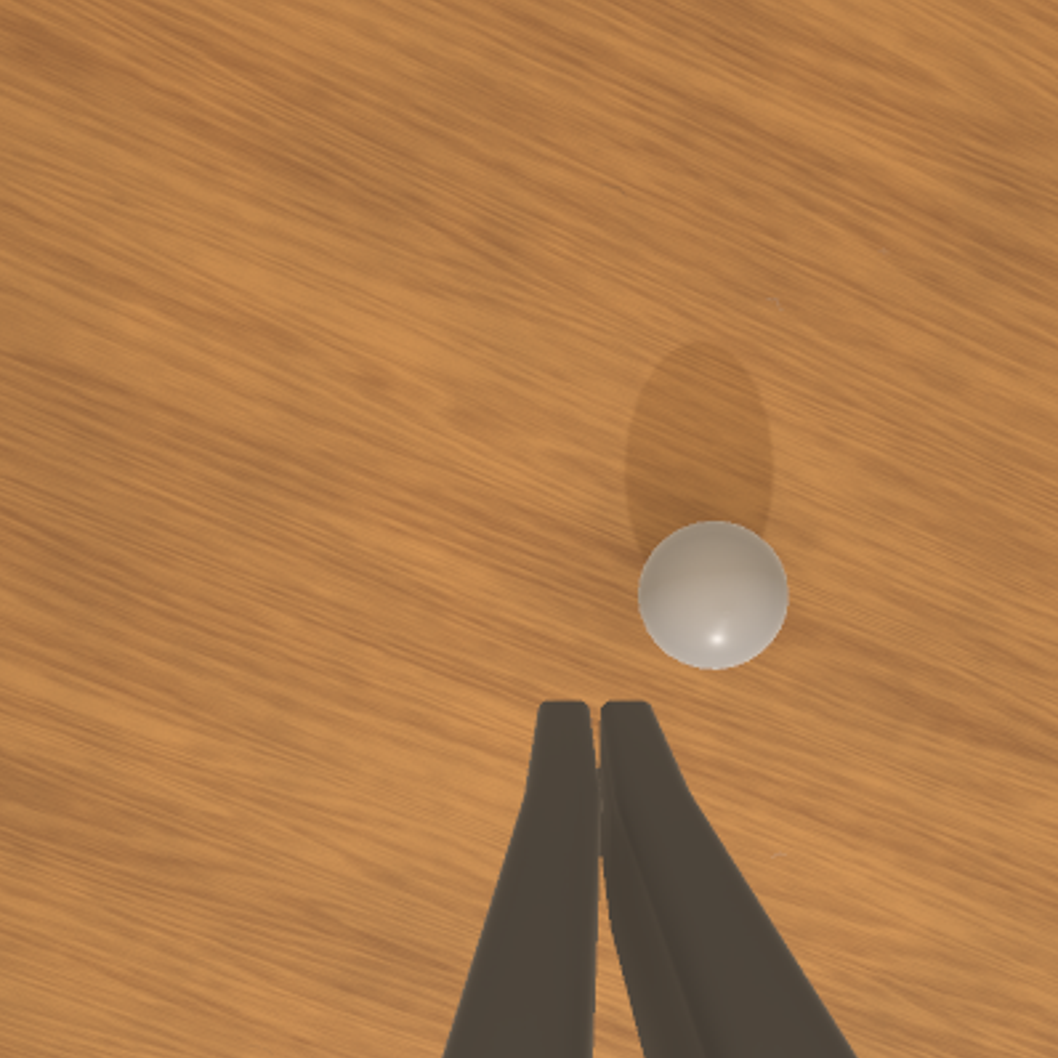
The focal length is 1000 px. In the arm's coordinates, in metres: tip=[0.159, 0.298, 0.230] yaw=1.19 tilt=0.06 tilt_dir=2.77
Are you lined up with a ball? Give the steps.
Ball: at (713, 594)
Going straight down, the gripper lands at: (561, 554)
Error right in the image ≈ 0.040 m
Error up in the image ≈ -0.002 m
Image right, in the arm's axes = (cos(yaw), sin(yaw)) = (cos(1.19), sin(1.19)) = (0.372, 0.928)
Image up, in the arm's axes = (-sin(yaw), cos(yaw)) = (-0.928, 0.372)
Move = error right * image right + error up * image up = 0.040 * (0.372, 0.928) + (-0.002) * (-0.928, 0.372) = (0.017, 0.036) m
Target = tip + move = (0.159, 0.298) + (0.017, 0.036) = (0.176, 0.334) m
Distance to move = sqrt(0.017^2 + 0.036^2) = 0.040 m
Lined up (within 0.02 m)? 0.040 >= 0.02, so no
